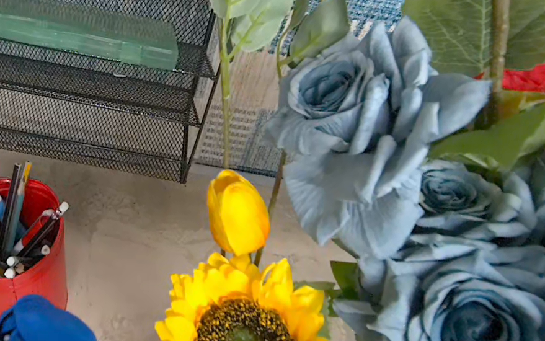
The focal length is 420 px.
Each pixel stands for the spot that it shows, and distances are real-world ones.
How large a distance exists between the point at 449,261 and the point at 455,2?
0.113 metres

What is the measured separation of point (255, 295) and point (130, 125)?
1.186 feet

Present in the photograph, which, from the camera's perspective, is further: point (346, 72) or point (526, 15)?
point (526, 15)

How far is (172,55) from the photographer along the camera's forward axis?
35.6 cm

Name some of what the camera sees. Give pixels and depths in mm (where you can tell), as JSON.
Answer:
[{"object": "red pen cup", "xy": [15, 286]}, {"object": "yellow tulip bud", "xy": [237, 211], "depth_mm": 235}, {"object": "sunflower", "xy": [250, 338], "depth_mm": 234}]

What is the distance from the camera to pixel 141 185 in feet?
1.931

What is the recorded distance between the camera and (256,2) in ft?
0.734

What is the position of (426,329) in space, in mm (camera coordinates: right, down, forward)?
(59, 62, 215)

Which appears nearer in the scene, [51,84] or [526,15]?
[526,15]

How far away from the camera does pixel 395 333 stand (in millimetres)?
218

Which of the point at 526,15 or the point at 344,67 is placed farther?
the point at 526,15

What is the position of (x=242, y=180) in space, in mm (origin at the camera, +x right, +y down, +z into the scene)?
(-19, 5, 241)

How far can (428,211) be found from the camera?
23.1cm

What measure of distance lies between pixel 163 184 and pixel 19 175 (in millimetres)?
267

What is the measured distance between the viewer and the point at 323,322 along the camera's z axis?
0.779 ft

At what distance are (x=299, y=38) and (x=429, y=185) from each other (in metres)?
0.097

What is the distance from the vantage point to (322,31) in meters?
0.244

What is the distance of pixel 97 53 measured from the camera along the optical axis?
336 mm
